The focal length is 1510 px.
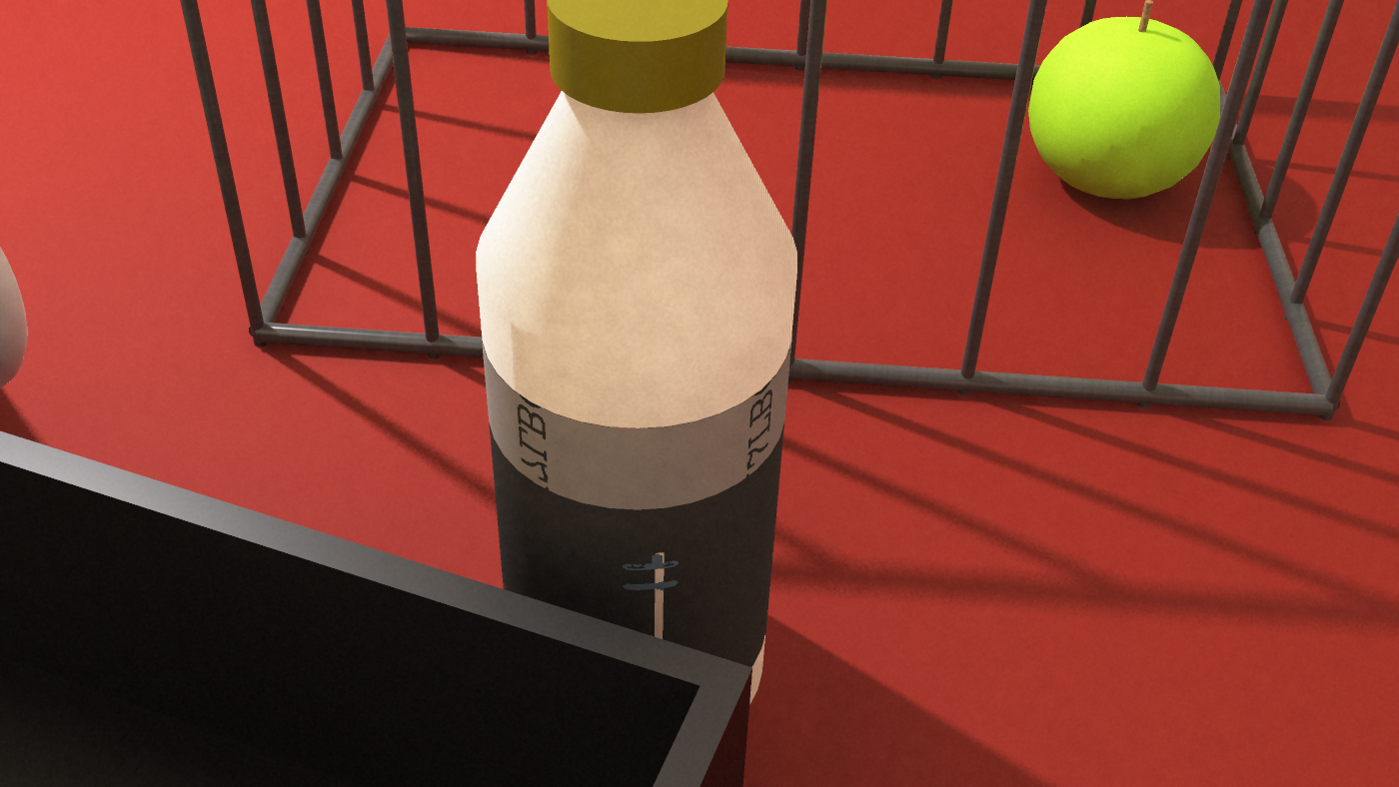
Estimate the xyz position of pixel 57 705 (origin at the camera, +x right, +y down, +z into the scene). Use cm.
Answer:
(-14.6, 7.1, 34.4)

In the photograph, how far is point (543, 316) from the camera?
265 millimetres

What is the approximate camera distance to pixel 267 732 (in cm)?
33.1

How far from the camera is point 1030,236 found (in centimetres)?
50.0

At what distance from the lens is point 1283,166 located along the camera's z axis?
1.593 feet

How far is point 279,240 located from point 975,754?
0.909 ft

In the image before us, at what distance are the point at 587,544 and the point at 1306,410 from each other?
0.239 meters

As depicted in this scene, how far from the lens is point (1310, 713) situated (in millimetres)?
356

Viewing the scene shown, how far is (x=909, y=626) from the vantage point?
1.223 ft

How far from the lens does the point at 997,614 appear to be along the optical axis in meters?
0.376

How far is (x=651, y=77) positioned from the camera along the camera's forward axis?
244mm

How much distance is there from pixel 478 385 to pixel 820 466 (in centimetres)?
10.2

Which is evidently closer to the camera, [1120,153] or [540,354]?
[540,354]

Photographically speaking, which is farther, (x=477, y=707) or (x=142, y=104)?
(x=142, y=104)

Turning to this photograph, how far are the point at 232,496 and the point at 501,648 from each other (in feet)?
0.494

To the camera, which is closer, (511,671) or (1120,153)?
(511,671)

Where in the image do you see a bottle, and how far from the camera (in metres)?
[640, 338], 0.261 metres

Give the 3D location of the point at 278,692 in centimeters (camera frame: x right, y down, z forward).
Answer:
(-8.9, 6.3, 31.8)
